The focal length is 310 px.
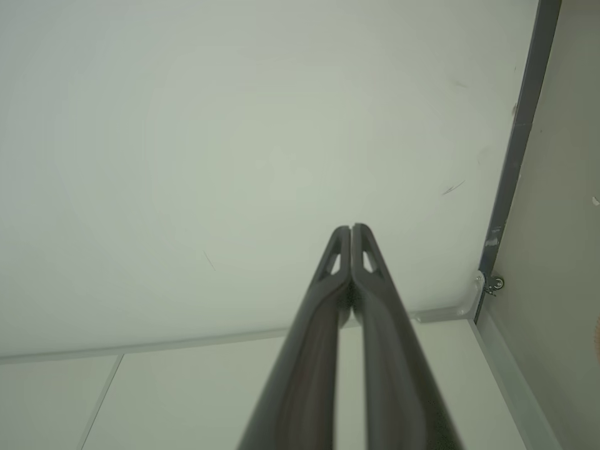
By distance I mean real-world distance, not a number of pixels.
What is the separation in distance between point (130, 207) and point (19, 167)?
0.231 metres

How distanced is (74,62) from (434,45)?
66.0 cm

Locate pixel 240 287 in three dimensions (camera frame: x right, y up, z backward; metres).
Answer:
(-0.171, -0.187, -0.948)

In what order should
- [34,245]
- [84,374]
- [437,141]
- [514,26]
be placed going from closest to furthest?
[514,26] < [437,141] < [34,245] < [84,374]

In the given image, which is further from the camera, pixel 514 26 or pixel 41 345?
pixel 41 345

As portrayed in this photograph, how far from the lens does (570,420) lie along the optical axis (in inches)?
23.73

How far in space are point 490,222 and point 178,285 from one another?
0.899 m

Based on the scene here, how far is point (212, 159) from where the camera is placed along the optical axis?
2.306 feet

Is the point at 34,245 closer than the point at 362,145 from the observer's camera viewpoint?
No

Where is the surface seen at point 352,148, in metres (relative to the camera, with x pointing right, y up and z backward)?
(0.117, 0.169, -0.676)

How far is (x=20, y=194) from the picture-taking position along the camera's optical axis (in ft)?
2.494

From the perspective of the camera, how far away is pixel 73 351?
1125mm

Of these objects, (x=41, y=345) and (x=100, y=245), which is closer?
(x=100, y=245)

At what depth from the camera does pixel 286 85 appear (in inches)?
23.75

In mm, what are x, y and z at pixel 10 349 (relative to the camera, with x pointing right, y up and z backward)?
(-1001, -433, -1144)

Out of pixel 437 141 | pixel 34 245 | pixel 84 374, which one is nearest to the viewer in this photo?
pixel 437 141

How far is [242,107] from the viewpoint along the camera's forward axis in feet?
2.073

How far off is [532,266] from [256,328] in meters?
0.835

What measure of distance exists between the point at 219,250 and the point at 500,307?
832 millimetres

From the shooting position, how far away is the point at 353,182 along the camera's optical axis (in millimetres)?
726

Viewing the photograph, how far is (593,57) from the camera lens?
43.7cm

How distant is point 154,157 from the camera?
2.305ft

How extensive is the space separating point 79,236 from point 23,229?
128 mm
